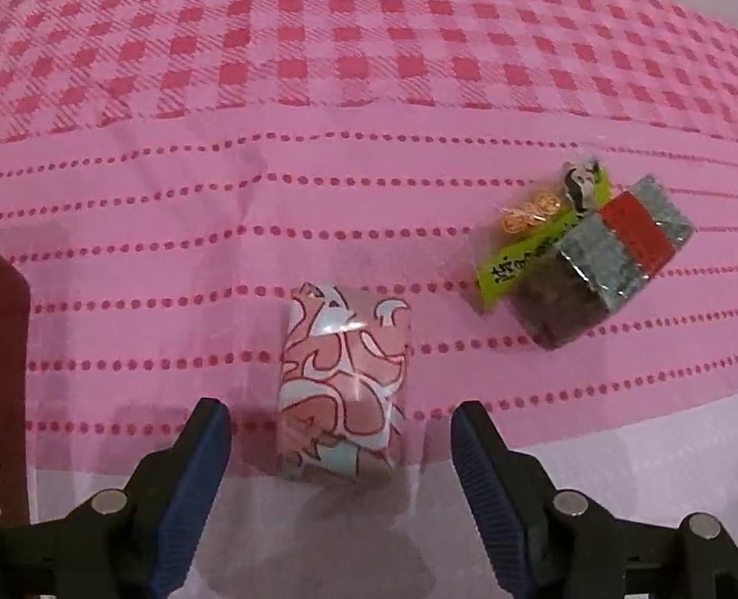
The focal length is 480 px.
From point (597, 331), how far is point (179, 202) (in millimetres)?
153

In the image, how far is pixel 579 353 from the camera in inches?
5.95

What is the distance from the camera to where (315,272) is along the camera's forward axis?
151 millimetres

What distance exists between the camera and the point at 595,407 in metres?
0.145

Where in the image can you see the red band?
(639, 231)

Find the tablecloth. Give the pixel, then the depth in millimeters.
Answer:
[348, 52], 191 millimeters

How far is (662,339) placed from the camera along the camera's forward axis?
0.156m

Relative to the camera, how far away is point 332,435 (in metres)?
0.111

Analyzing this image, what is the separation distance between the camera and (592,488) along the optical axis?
0.442 feet

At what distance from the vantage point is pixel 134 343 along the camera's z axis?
13.6cm

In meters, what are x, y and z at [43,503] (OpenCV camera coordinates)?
(-0.099, 0.065, 0.114)

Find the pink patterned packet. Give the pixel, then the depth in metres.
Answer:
[344,381], 0.115 metres

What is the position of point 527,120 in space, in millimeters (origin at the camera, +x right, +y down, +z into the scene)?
(69, -76, 187)

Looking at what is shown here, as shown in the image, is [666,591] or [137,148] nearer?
[666,591]

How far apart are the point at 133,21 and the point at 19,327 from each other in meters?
0.165

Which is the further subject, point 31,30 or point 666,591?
point 31,30

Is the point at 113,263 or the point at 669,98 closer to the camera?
the point at 113,263

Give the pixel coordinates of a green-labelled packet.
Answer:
(550, 230)

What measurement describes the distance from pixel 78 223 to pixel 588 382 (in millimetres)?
187

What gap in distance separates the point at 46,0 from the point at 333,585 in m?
0.331

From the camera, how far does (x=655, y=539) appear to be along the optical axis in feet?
0.227
